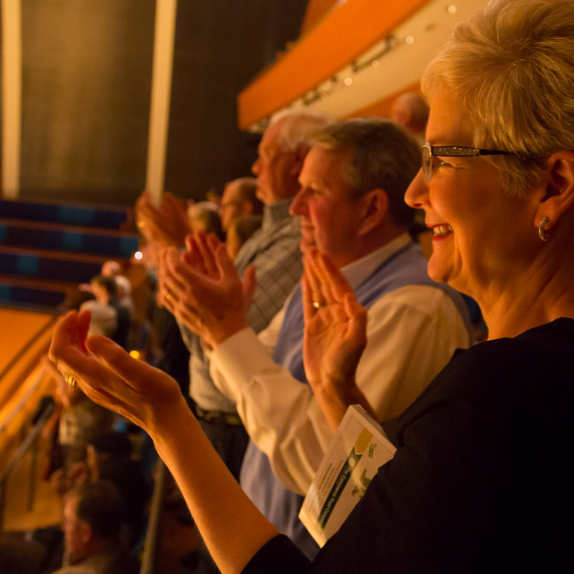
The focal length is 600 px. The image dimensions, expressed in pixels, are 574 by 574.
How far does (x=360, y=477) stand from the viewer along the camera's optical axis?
73 centimetres

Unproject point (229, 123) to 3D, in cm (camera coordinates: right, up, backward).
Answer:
(-85, 239, -878)

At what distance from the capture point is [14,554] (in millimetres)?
2107

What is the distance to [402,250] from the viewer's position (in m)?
1.32

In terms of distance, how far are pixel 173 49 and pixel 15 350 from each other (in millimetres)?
4705

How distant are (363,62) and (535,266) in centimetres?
377

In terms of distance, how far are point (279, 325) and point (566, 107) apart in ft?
3.55

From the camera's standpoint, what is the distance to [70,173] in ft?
28.3

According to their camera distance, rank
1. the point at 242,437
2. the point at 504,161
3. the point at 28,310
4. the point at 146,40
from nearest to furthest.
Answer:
the point at 504,161, the point at 242,437, the point at 28,310, the point at 146,40

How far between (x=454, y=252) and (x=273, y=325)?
3.10ft

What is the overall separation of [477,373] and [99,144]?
29.0 feet

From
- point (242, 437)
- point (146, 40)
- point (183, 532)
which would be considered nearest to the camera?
point (242, 437)

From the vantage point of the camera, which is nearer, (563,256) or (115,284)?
(563,256)

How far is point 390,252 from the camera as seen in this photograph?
1.31 metres

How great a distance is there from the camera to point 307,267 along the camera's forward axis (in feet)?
3.58

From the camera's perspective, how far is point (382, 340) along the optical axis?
1088 millimetres

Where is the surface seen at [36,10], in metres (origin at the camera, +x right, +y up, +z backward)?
(-3.35, 3.69, -8.01)

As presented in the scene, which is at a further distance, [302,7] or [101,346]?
[302,7]

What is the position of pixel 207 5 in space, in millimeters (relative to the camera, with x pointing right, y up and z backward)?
(-1089, 3868, -8238)

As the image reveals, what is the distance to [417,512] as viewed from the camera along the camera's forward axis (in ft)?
1.62

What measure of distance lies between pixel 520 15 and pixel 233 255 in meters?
2.26

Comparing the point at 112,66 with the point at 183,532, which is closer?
the point at 183,532

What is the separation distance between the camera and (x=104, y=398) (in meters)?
0.70
